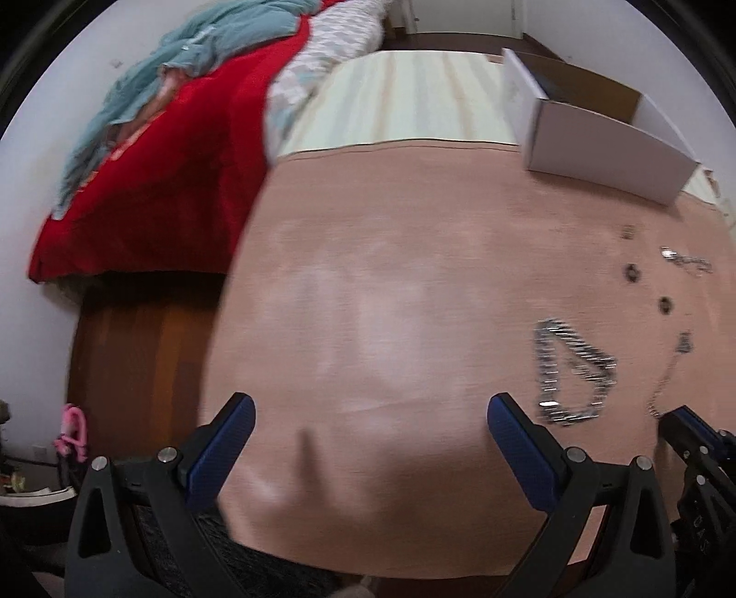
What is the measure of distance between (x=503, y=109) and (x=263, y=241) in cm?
27.4

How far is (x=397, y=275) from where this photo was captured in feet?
0.57

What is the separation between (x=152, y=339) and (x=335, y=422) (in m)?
0.98

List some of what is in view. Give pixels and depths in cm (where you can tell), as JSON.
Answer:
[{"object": "crumpled teal cloth", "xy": [183, 60]}, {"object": "red blanket", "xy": [152, 193], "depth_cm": 34.3}, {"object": "cloth-covered counter", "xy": [391, 322], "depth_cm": 16.3}, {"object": "chunky silver chain bracelet", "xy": [568, 368]}, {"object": "bed", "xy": [193, 152], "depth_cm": 28.7}]

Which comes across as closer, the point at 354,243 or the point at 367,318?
the point at 367,318

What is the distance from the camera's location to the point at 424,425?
0.459ft

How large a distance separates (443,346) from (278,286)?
0.12 metres

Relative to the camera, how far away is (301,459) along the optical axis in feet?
0.47

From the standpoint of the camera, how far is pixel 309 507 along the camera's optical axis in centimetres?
13.4

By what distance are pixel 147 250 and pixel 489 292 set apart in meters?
0.68

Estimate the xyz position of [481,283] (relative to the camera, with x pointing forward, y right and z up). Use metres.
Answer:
(0.160, 0.067, 0.017)

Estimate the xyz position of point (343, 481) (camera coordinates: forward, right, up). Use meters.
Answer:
(0.137, -0.015, -0.094)

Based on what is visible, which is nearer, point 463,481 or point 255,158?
point 463,481

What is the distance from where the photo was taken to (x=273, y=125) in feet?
0.88

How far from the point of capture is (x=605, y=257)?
14.6cm

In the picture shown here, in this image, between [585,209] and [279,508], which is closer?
[279,508]

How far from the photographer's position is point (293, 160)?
236 millimetres

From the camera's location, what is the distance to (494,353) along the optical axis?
145mm
